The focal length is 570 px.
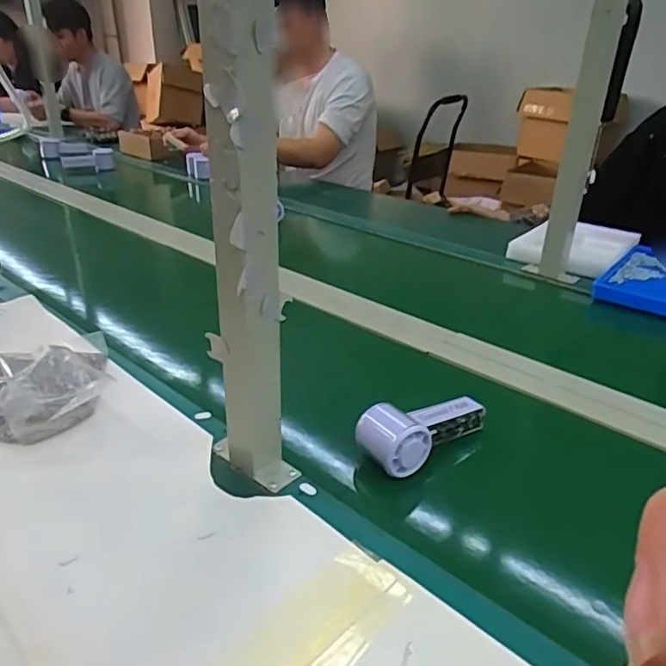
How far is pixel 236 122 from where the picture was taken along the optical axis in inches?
15.51

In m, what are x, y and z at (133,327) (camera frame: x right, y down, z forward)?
(-0.606, -0.017, 1.745)

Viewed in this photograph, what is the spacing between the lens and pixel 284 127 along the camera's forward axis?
218.5cm

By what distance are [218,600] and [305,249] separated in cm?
133.0

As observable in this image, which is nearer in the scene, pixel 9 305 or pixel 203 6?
pixel 203 6

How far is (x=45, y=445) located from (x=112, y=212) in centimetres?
91.5

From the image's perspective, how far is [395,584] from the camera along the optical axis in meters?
0.452

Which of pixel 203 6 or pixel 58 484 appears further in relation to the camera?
pixel 58 484

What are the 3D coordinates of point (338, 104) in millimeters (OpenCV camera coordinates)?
(18, -738, 1853)

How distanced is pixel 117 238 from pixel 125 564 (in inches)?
43.90

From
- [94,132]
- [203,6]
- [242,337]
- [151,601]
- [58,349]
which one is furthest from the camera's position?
[94,132]

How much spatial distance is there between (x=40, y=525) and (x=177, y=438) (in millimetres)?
149

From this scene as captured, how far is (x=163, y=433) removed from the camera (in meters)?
0.617

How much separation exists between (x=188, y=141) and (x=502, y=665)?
5.985ft

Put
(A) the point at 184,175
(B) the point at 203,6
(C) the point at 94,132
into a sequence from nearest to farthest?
(B) the point at 203,6 < (A) the point at 184,175 < (C) the point at 94,132

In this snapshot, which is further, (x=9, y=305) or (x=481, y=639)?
(x=9, y=305)

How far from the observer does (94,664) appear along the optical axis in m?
0.392

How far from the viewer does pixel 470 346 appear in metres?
0.882

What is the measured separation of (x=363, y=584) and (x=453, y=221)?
1276 mm

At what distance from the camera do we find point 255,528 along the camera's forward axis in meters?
0.499

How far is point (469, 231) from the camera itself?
1.530 m

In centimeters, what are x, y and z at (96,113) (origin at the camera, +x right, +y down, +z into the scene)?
(-107.6, -100.2, 261.5)

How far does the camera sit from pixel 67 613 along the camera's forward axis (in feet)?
1.404
